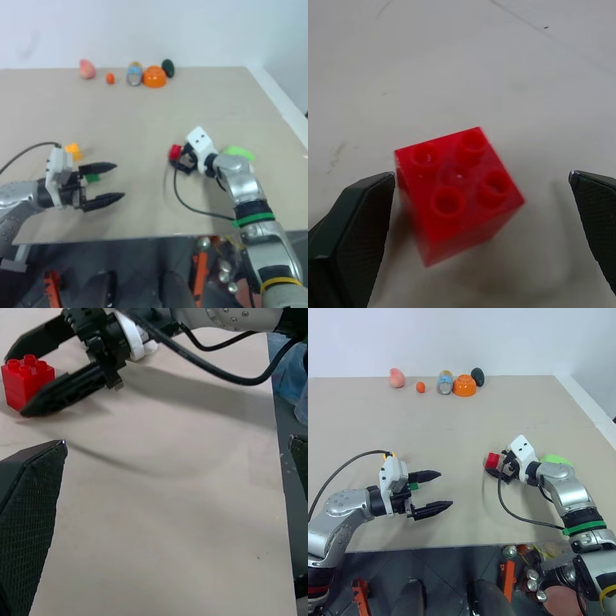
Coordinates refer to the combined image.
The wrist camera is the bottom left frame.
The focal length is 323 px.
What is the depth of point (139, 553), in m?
0.179
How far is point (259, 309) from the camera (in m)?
0.255
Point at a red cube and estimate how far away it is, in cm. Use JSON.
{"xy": [27, 383], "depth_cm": 24.3}
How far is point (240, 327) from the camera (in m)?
0.274
